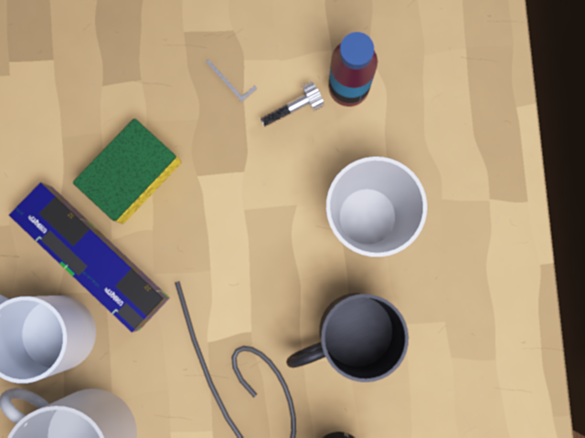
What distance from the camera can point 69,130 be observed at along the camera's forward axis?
750 mm

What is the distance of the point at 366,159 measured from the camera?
640mm

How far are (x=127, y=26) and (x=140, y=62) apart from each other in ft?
0.135

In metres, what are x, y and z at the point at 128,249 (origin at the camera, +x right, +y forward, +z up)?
(-0.168, 0.738, -0.031)

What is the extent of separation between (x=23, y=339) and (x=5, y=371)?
0.263ft

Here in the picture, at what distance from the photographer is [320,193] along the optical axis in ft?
2.425

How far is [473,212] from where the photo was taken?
73.4 cm

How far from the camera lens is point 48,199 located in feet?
2.324

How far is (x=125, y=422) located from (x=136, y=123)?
0.290 m

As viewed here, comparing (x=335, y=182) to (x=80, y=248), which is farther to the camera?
(x=80, y=248)

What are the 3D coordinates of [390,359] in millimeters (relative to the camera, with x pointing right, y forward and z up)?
(92, 664, -131)

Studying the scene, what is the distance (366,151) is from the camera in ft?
2.436

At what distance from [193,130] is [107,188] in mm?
108

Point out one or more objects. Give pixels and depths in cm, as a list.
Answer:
- mug [358,338]: 72.1 cm
- hex key [229,84]: 74.7 cm
- box [89,256]: 70.2 cm

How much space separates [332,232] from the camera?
2.412 ft

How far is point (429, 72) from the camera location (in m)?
0.749
